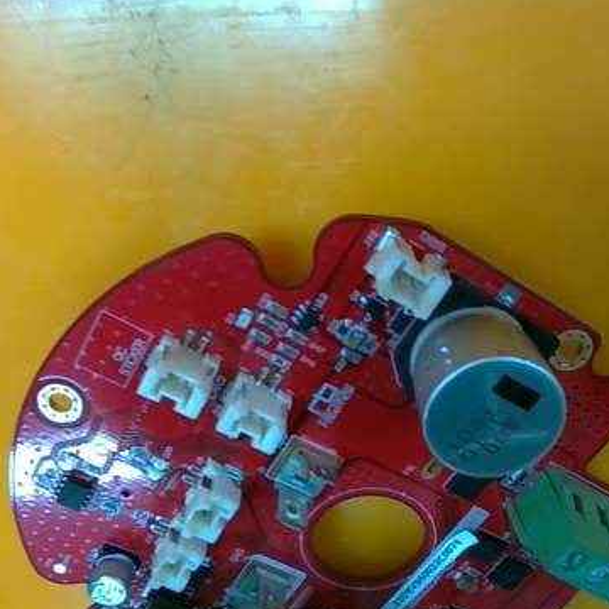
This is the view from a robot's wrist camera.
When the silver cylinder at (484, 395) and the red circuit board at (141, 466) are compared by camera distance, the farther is the red circuit board.
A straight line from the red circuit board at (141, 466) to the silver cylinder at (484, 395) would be 50 mm long.
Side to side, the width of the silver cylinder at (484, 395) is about 15 mm.
